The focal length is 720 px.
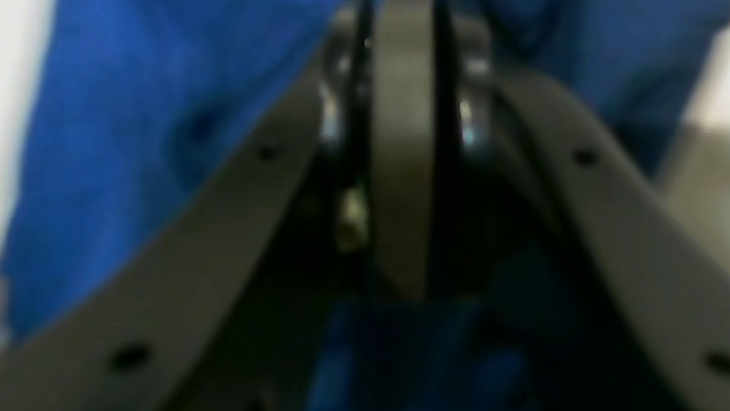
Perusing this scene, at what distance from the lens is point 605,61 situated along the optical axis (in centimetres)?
13.5

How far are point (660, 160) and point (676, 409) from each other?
0.102m

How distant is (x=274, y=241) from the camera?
75 millimetres

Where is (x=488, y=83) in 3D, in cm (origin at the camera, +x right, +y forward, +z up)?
(1.6, 9.3, 1.6)

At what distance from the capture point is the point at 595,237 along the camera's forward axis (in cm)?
7.0

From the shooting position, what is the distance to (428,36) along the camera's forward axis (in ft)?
0.315

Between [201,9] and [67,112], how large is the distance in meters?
0.055

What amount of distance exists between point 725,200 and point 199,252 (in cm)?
11.7

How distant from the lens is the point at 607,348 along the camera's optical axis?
0.067 meters

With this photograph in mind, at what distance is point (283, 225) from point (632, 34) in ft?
0.300

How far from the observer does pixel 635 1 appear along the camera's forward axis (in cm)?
13.6

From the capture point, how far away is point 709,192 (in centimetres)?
14.7

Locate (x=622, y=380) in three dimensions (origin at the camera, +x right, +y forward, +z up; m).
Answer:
(0.023, 0.064, -0.015)

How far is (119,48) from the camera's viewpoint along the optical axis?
20.2 centimetres

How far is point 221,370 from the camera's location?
0.066 m

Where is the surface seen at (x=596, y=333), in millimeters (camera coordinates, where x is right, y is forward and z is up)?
(22, 69, -12)
